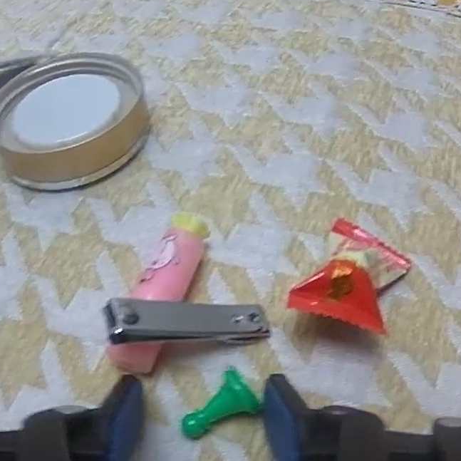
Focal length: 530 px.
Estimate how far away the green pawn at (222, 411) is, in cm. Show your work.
Actual size ≈ 2.5 cm
Opposite edges: (194, 440), (249, 385)
Size in pixels = √((249 − 194)² + (440 − 385)²) = 78 px
Distance = focal length × actual size / size in pixels = 530 × 2.5 / 78 = 17.0 cm
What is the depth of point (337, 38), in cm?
29.0
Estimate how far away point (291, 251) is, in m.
0.20
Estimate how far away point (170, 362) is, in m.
0.18
